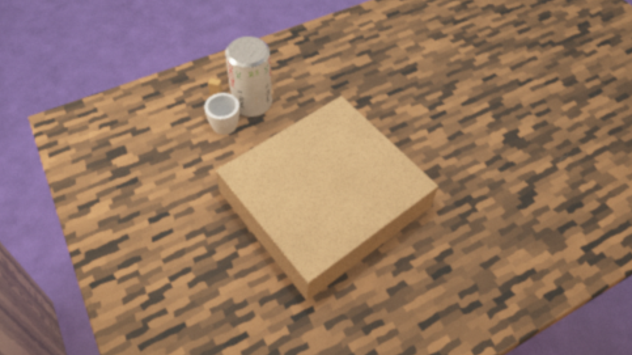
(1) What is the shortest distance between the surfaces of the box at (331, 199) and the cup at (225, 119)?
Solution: 7.5cm.
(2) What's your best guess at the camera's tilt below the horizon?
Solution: 57 deg.
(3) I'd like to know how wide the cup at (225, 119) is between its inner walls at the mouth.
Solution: 4.4cm.
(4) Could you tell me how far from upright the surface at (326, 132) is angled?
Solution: 90 deg.
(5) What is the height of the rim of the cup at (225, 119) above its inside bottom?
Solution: 4.3cm.
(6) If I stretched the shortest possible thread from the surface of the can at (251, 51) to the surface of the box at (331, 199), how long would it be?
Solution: 8.1cm.
